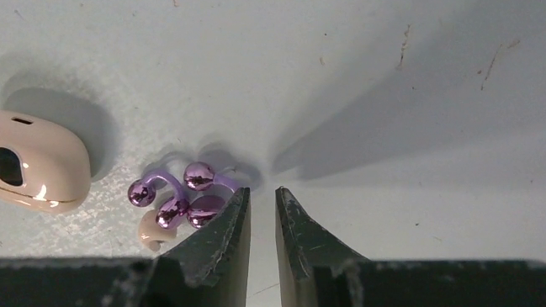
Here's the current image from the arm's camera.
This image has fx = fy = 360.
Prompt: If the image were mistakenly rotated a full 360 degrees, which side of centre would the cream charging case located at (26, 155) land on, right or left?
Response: left

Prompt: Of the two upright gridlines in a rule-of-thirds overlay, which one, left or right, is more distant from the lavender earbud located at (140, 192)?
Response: right

